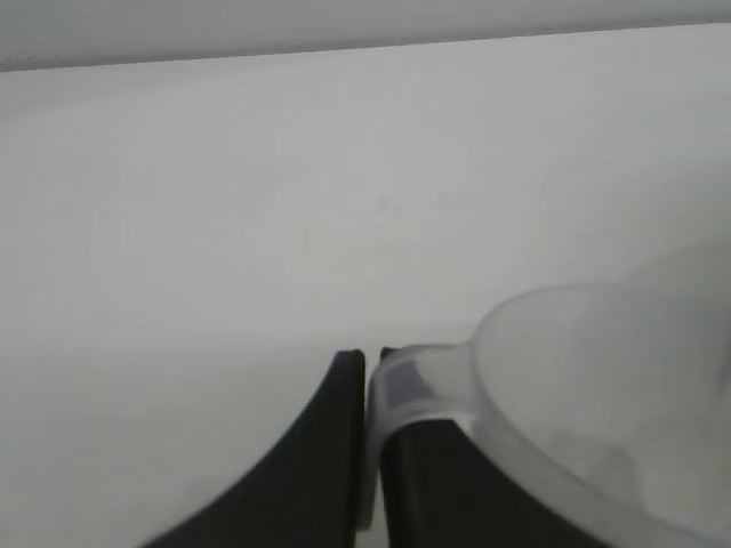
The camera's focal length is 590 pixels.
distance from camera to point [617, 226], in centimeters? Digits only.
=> 24.5
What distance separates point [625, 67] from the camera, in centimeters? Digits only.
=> 34.3
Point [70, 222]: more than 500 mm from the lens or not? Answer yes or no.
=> No
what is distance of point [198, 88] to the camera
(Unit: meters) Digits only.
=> 0.372
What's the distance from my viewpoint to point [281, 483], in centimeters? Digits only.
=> 7.4
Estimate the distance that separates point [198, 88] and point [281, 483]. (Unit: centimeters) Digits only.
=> 34.2
